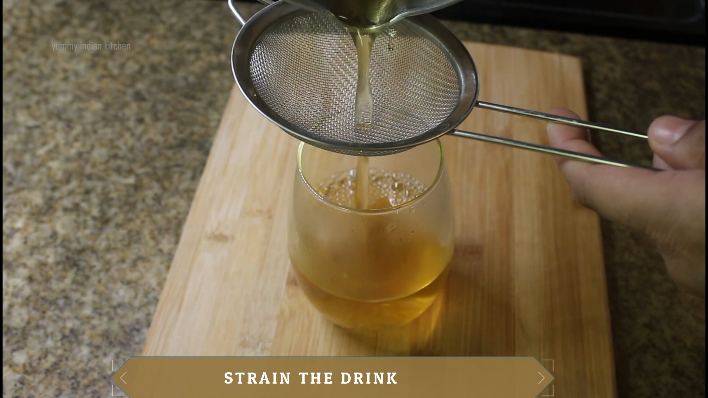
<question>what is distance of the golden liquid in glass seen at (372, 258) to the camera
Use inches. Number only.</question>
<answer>19.5</answer>
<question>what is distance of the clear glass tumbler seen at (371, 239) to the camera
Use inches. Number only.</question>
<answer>19.3</answer>
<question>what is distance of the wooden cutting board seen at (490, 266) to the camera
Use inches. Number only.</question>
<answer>22.6</answer>
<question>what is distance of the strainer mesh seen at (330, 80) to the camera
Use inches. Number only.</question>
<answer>22.4</answer>
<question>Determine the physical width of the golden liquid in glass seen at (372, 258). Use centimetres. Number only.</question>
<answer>8.3</answer>
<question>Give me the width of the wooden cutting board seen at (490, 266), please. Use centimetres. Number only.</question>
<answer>25.2</answer>
